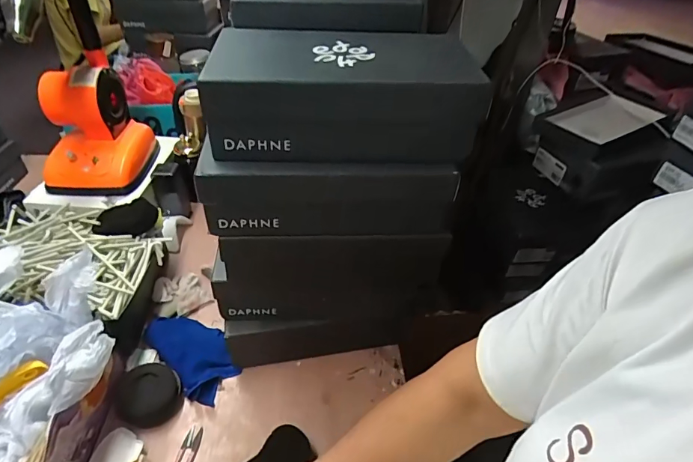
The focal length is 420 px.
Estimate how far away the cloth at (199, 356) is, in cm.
71.1
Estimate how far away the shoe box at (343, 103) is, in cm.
50.4
